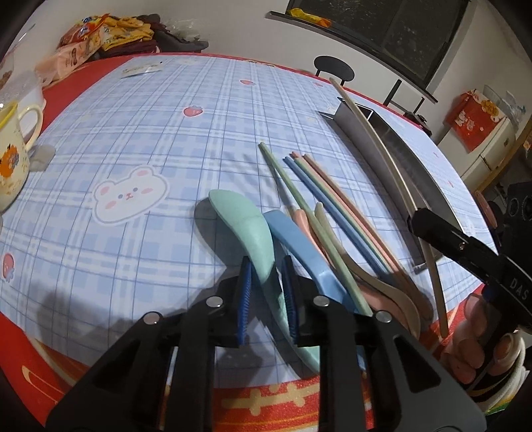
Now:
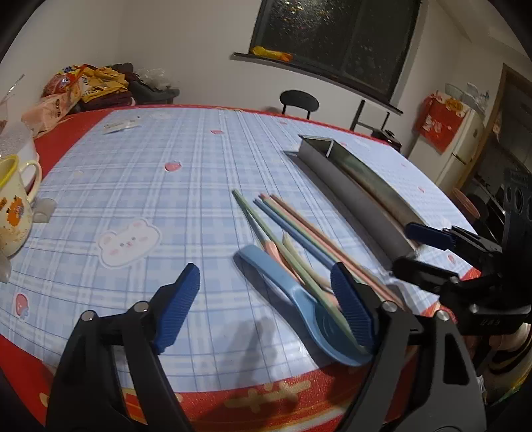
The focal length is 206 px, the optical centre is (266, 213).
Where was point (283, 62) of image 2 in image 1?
[321, 28]
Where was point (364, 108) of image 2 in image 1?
[400, 88]
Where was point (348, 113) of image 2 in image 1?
[382, 89]
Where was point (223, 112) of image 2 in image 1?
[255, 64]
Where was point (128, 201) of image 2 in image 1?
[136, 146]
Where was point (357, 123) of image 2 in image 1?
[390, 101]
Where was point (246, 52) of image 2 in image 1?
[283, 12]
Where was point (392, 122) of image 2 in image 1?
[425, 109]
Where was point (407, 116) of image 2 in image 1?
[441, 106]
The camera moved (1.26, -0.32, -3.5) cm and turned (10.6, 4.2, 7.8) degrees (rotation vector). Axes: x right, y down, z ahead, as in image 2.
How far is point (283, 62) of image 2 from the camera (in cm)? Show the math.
In image 1: (321, 28)
Lens distortion: too large to triangulate
Estimated depth ≈ 104.2 cm
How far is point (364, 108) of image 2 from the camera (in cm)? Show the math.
In image 1: (400, 88)
Lens distortion: too large to triangulate
Estimated depth ≈ 141.0 cm
